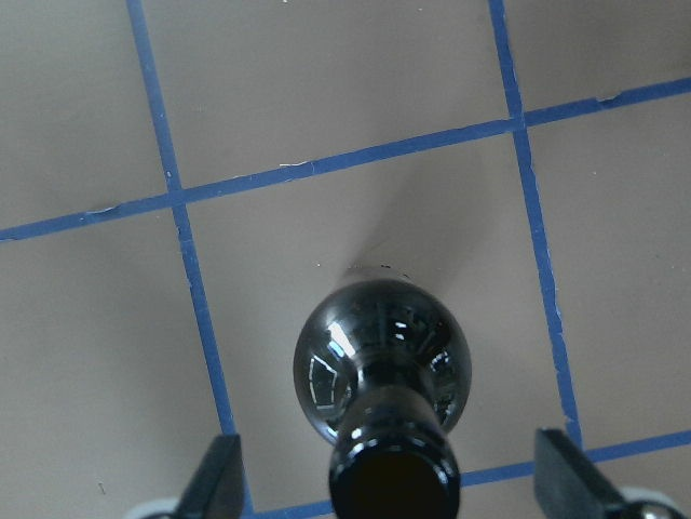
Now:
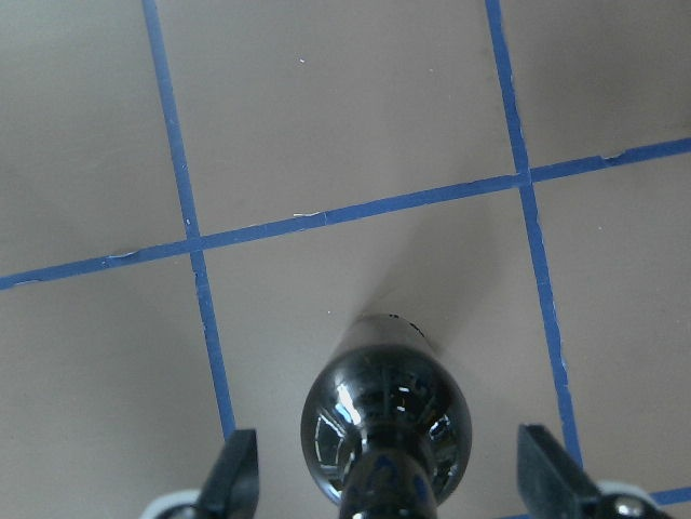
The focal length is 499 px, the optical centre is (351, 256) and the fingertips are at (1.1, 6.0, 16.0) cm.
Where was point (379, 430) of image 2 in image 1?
[376, 360]
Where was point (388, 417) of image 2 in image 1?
[385, 347]
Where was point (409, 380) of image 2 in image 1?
[406, 314]
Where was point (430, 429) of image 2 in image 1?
[430, 362]
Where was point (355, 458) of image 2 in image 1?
[352, 395]
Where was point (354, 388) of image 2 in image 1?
[347, 324]
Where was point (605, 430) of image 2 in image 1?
[599, 378]
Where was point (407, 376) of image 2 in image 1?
[404, 311]
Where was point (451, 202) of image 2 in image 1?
[443, 149]
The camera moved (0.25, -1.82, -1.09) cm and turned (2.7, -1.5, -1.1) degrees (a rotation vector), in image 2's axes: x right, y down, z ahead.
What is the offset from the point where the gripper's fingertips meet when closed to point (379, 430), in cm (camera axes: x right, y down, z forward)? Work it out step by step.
Same point in image 1: (376, 360)
Lens distortion: small
Corrected for the turn = (376, 360) rotated by (-2.7, 1.5, 1.1) degrees = (387, 386)
Disparity in y = 386 - 430 = -44 px
Pixels from centre = 386 - 256 = 130 px
Depth = (focal length × move down - pixels from centre × move ahead) / disparity = (499 × (-1.82) - 130 × (-1.09)) / (-44) = (-908.18 - (-141.7)) / (-44) = -766.48 / (-44) = 17.4 cm
Right of the camera = (x - centre x) × depth / focal length = (379 - 351) × 17.4 / 499 = 1.0 cm
Down from the camera = (y - centre y) × depth / focal length = (430 - 256) × 17.4 / 499 = 6.1 cm
Offset = (right, down, depth) - fingertips = (1.0, 6.1, 17.4) - (1.1, 6.0, 16.0) = (-0.1, 0.1, 1.4) cm
Between the fingers? maybe
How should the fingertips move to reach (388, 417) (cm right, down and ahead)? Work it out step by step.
Same point in image 1: (385, 347)
Lens distortion: small
Corrected for the turn = (385, 347) rotated by (-2.7, 1.5, 1.1) degrees = (397, 373)
Disparity in y = 373 - 417 = -44 px
Pixels from centre = 373 - 256 = 117 px
Depth = (focal length × move down - pixels from centre × move ahead) / disparity = (499 × (-1.82) - 117 × (-1.09)) / (-44) = (-908.18 - (-127.53)) / (-44) = -780.65 / (-44) = 17.7 cm
Right of the camera = (x - centre x) × depth / focal length = (388 - 351) × 17.7 / 499 = 1.3 cm
Down from the camera = (y - centre y) × depth / focal length = (417 - 256) × 17.7 / 499 = 5.7 cm
Offset = (right, down, depth) - fingertips = (1.3, 5.7, 17.7) - (1.1, 6.0, 16.0) = (0.2, -0.3, 1.7) cm
Between the fingers? no
